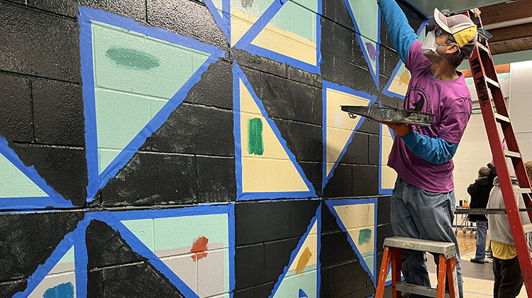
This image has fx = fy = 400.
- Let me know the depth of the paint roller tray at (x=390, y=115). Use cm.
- ~156.9 centimetres
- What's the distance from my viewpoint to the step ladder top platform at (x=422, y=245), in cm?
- ~177.2 centimetres
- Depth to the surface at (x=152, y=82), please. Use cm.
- ~147.9 centimetres
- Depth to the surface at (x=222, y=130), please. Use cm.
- ~168.2 centimetres
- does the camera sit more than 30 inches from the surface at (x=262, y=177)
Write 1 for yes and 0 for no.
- 1
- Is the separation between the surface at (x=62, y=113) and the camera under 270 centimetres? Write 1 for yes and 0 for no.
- 1
